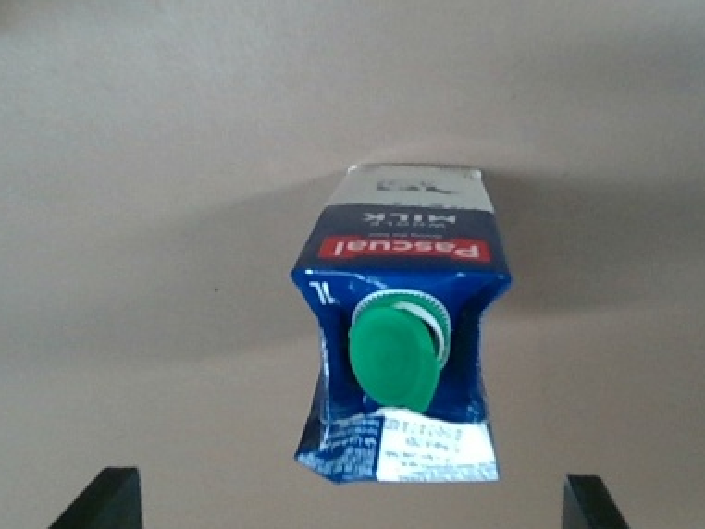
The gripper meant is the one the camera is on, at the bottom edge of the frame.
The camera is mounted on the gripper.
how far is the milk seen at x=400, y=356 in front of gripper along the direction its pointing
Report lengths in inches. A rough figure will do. 2 in
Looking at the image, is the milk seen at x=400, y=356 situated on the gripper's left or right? right
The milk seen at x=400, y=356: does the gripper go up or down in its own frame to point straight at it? up
